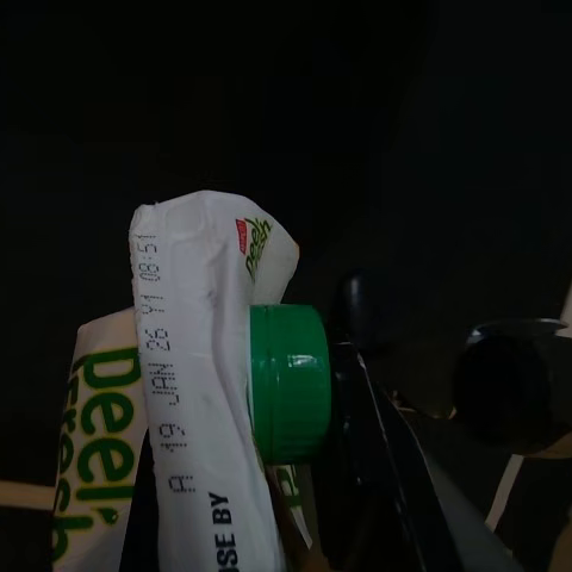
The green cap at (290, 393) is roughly 1 cm across.
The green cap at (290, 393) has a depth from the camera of 7 cm.
